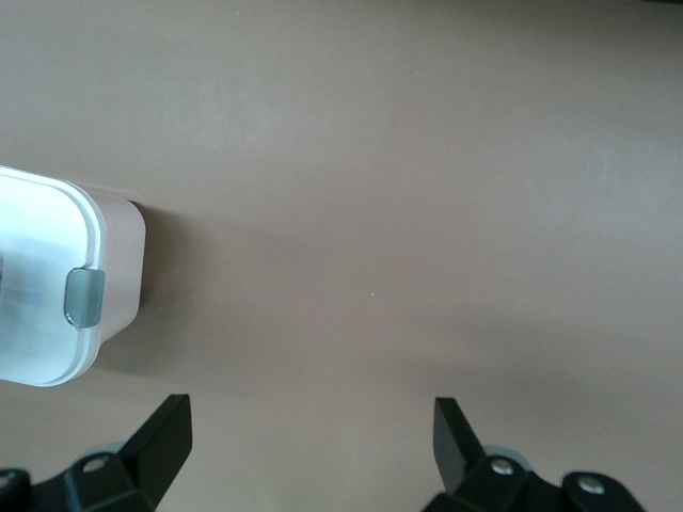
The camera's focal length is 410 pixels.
Prompt: Give the 3D distance separating the surface at (195, 293) and the surface at (132, 335). Answer in m. Just the number.
Response: 0.121

Prompt: Estimate the camera's range to the surface at (606, 294). Answer in m. Just the number.
Response: 0.562

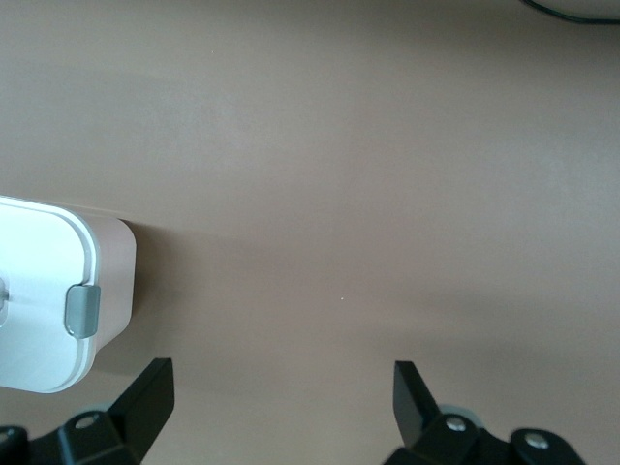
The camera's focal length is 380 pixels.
Prompt: Give the 3D distance separating the surface at (195, 409) and the surface at (232, 121). Answer in m. Just the number.
Response: 0.469

Prompt: Estimate the camera's range to the surface at (102, 284). Answer in m. Just the number.
Response: 0.477

